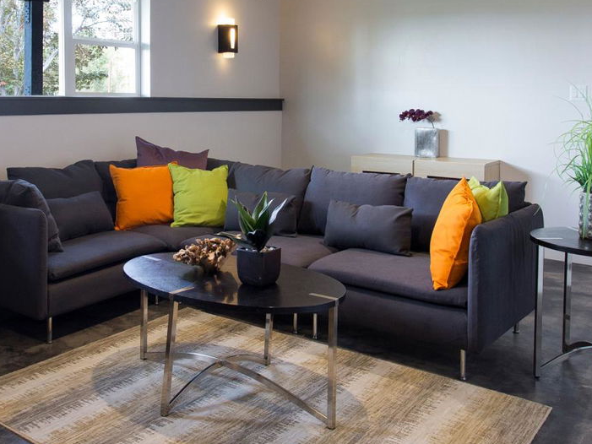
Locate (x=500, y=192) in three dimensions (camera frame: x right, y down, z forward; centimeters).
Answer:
(105, -17, 354)

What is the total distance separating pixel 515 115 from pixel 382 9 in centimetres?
162

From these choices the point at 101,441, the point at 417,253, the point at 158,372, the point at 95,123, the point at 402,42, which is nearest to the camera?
the point at 101,441

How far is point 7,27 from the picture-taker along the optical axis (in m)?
4.41

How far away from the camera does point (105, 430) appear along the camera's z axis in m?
2.70

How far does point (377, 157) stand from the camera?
6.08 metres

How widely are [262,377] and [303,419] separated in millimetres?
237

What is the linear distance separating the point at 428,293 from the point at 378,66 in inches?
139

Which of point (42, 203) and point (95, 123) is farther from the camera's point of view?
point (95, 123)

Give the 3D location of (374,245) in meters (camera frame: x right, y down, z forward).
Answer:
(0.44, 0.12, 3.92)

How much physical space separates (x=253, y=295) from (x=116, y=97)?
2.95 metres

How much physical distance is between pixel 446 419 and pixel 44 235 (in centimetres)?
212

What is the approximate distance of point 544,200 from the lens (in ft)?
18.6

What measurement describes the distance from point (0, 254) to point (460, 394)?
8.14ft

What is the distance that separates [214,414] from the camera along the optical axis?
287 centimetres

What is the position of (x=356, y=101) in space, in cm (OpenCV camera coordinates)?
(59, -121, 652)

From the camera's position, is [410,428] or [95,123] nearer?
[410,428]

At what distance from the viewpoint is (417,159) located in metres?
5.91

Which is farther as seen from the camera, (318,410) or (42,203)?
(42,203)

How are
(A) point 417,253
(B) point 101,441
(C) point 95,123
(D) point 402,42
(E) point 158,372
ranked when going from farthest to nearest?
(D) point 402,42, (C) point 95,123, (A) point 417,253, (E) point 158,372, (B) point 101,441

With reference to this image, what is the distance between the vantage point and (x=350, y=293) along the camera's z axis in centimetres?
356

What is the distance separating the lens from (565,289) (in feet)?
11.5

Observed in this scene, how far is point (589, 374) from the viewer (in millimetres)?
3436
